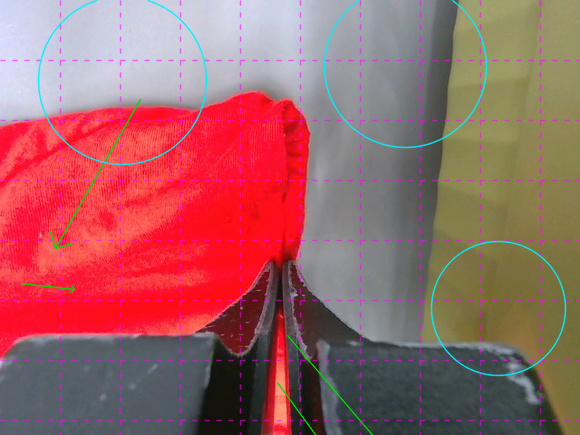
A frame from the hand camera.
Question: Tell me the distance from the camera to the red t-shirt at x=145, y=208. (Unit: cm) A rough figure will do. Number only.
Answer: 13

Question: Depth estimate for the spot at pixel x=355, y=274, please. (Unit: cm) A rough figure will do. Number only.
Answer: 16

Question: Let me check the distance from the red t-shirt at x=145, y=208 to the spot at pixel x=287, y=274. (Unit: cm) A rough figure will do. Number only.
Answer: 6

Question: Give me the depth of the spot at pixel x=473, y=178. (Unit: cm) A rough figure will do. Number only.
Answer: 11

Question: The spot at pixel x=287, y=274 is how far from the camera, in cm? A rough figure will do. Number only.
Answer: 12

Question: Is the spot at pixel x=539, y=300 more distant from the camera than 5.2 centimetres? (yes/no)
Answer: yes

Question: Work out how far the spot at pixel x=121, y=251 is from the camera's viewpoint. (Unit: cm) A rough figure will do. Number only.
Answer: 13

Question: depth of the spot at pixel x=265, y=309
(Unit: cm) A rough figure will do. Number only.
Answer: 9

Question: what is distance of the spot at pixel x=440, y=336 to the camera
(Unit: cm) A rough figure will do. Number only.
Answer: 14

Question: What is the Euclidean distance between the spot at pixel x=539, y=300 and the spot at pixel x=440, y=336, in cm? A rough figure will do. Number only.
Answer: 5

